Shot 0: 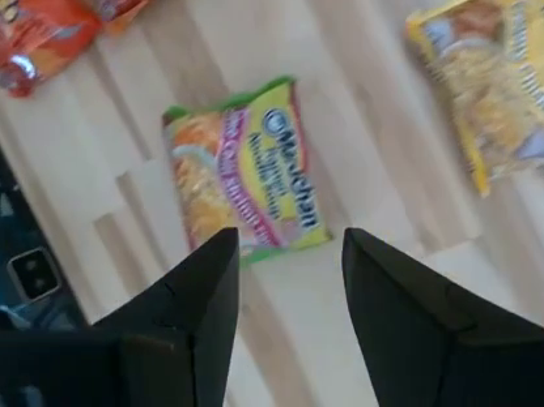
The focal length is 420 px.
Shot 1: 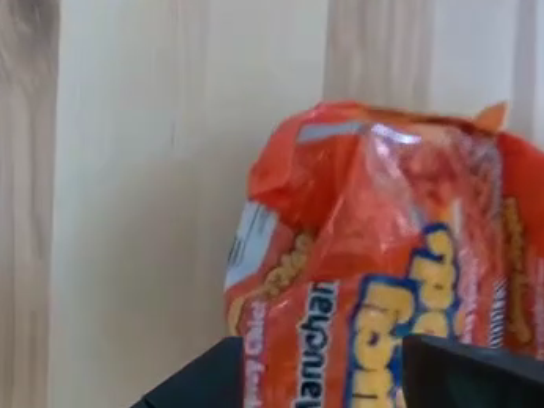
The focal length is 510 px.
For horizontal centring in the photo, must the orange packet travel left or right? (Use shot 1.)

Left.

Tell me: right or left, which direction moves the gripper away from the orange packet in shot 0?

Right.

